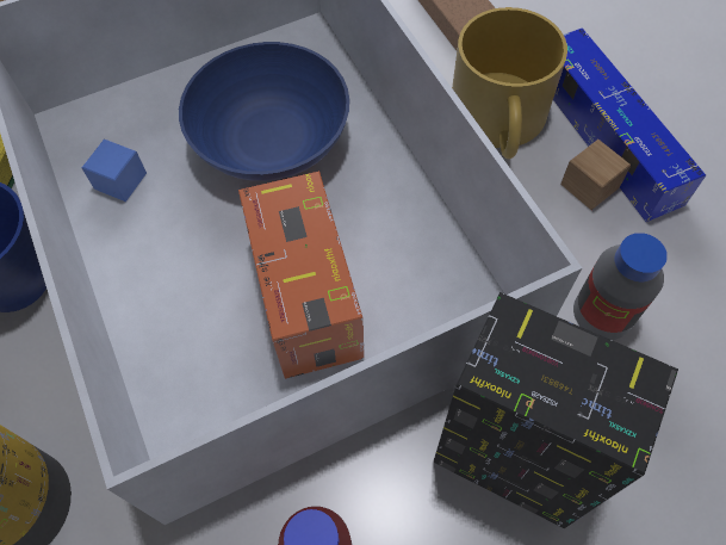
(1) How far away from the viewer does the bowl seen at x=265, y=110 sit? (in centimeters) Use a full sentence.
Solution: The estimated depth of the bowl seen at x=265, y=110 from the camera is 64.7 cm.
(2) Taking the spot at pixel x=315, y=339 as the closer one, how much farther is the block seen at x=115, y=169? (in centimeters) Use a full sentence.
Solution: Seen from the camera, the block seen at x=115, y=169 lies further off than the spot at pixel x=315, y=339 by about 10.0 cm.
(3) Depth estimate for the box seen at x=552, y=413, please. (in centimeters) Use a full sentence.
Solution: The distance between the camera and the box seen at x=552, y=413 comes out to 35.3 cm.
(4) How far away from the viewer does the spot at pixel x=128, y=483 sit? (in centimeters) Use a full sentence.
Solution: The distance from the camera to the spot at pixel x=128, y=483 is 39.0 cm.
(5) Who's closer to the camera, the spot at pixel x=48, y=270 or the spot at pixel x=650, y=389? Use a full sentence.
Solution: Out of the spot at pixel x=48, y=270 and the spot at pixel x=650, y=389, closest to the camera is the spot at pixel x=650, y=389.
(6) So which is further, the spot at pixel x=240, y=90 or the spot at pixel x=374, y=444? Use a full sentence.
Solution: When the spot at pixel x=240, y=90 and the spot at pixel x=374, y=444 are compared by camera distance, the farther is the spot at pixel x=240, y=90.
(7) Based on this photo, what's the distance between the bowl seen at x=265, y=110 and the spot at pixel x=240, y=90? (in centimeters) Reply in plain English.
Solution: Straight-line distance, the bowl seen at x=265, y=110 to the spot at pixel x=240, y=90: 2.9 cm.
